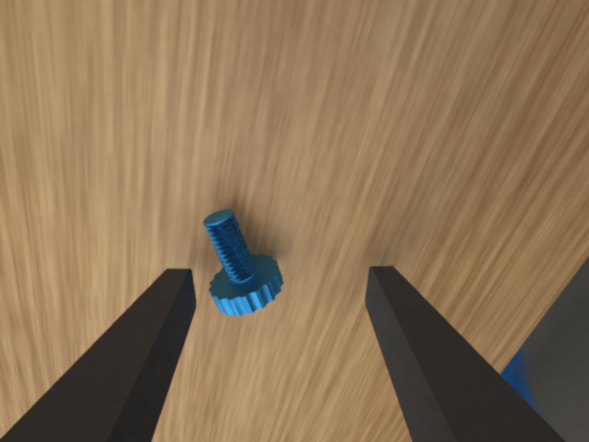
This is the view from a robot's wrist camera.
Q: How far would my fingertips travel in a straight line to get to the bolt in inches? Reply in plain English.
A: 0.6 inches in a straight line.
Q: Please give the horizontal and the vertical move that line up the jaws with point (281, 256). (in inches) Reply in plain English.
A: That's 0.0 inches to the left and 0.1 inches up.
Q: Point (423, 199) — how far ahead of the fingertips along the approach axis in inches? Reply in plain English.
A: Point (423, 199) is 0.5 inches ahead.
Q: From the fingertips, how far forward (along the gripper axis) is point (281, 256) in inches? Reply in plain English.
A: 0.5 inches.
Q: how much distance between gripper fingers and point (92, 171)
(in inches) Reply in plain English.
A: approx 2.8 inches
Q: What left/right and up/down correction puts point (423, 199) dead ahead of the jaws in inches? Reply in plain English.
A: Move 1.9 inches to the right and 1.0 inches up.
